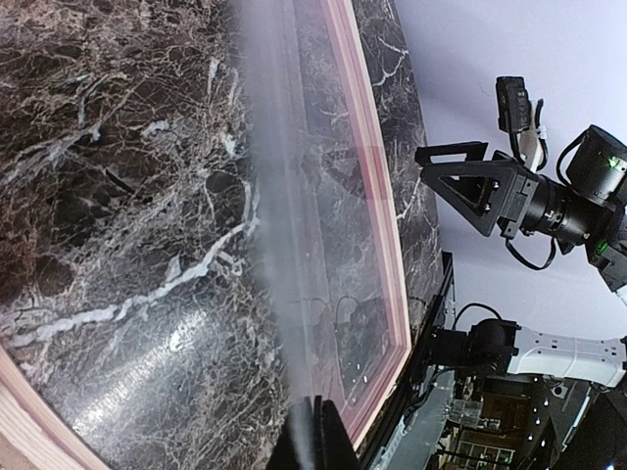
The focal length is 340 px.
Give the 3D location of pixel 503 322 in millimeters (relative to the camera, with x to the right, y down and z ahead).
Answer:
(310, 135, 452)

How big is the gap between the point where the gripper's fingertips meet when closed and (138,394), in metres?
0.095

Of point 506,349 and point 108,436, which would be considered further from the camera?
point 506,349

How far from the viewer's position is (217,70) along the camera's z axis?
168mm

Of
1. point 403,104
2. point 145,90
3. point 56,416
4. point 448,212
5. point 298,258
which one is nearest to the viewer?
point 56,416

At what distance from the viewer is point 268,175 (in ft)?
0.679

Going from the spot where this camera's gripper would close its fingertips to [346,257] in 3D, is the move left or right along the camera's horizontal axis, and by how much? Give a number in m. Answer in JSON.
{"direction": "right", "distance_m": 0.033}

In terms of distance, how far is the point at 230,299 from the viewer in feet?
0.606

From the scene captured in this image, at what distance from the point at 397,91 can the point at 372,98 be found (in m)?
0.113

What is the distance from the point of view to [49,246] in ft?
0.342

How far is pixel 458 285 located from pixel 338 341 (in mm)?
502

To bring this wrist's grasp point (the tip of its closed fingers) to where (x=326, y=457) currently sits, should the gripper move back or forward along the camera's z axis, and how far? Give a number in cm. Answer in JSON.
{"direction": "back", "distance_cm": 3.0}

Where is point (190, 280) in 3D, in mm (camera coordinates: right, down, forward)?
(-58, 22, 163)

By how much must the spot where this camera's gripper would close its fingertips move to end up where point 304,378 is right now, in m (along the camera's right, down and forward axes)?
(-0.003, 0.056, 0.153)

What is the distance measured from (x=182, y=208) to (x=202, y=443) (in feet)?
0.443

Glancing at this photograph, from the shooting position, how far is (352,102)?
0.288 meters

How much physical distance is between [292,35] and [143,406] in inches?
10.02

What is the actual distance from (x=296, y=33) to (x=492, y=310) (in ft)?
2.139

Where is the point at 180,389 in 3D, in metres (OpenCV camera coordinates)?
(-0.065, 0.080, 0.156)

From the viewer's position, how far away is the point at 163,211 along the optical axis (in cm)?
14.8

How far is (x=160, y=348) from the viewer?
0.147m

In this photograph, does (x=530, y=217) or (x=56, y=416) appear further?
(x=530, y=217)

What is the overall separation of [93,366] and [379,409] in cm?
36.2

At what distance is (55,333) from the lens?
0.105 m

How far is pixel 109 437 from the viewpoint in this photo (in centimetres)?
12.0

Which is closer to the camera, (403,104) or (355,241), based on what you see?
(355,241)

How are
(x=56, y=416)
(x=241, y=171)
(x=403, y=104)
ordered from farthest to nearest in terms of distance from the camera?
(x=403, y=104)
(x=241, y=171)
(x=56, y=416)
